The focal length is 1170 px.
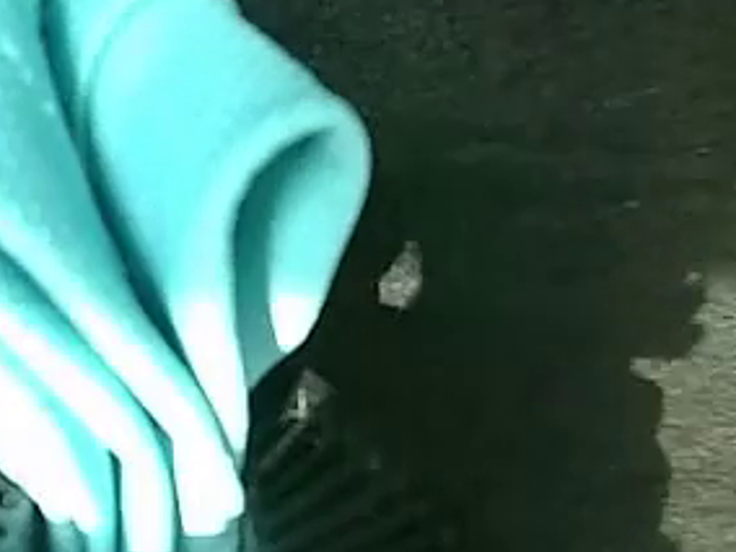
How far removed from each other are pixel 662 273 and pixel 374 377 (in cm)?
4.2

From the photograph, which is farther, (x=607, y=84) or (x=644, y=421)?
(x=644, y=421)

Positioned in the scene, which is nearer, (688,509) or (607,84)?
(607,84)

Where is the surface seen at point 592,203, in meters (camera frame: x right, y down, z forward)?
(0.029, -0.010, 0.161)

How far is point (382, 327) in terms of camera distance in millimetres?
171

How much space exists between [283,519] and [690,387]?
0.096 meters

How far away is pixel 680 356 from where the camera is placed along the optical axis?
0.178m

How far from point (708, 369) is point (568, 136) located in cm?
4.6

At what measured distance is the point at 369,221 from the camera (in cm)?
16.0

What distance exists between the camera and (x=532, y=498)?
0.635ft

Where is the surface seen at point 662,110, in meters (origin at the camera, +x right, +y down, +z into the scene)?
(0.036, -0.021, 0.154)

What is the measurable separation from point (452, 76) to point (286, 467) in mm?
60

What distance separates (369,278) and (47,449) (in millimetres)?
68

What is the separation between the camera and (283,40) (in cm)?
14.2

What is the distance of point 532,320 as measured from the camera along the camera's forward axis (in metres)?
0.172

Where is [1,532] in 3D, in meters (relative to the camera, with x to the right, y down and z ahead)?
(-0.031, 0.022, 0.098)

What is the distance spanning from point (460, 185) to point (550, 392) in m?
0.039

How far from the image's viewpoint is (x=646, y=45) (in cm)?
14.8

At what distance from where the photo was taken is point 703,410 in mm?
185

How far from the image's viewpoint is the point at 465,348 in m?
0.175
